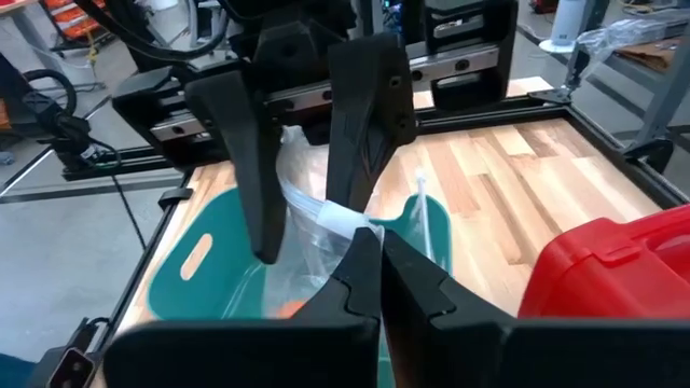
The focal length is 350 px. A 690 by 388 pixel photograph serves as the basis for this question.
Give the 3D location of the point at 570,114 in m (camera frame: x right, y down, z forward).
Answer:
(0.425, -0.146, 0.643)

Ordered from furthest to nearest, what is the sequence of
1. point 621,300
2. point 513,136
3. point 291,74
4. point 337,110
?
point 513,136 → point 621,300 → point 291,74 → point 337,110

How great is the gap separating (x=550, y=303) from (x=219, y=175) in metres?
0.576

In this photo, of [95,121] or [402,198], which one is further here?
[95,121]

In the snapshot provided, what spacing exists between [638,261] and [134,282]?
565mm

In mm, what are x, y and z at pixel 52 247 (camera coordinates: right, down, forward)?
(-1501, 280, 1783)

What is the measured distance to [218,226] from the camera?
41.7 cm

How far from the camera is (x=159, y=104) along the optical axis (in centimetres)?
17.1

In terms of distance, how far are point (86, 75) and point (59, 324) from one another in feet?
9.571

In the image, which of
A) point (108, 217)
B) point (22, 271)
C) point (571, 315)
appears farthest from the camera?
point (108, 217)

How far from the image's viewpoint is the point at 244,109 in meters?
0.137

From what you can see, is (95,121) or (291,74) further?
(95,121)

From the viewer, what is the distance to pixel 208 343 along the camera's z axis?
0.034m

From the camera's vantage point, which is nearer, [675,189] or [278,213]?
[278,213]

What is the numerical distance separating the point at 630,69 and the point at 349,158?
1.896 m

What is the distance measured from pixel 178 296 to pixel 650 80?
1.827m

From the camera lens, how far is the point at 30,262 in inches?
67.66

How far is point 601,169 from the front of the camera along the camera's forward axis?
0.537 metres

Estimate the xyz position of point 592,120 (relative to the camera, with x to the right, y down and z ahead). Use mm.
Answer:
(443, -130, 612)

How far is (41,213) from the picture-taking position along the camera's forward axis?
6.656 ft

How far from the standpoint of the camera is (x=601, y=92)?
7.003 feet

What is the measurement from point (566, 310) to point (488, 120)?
19.44 inches

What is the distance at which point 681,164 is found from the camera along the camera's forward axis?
1568 mm
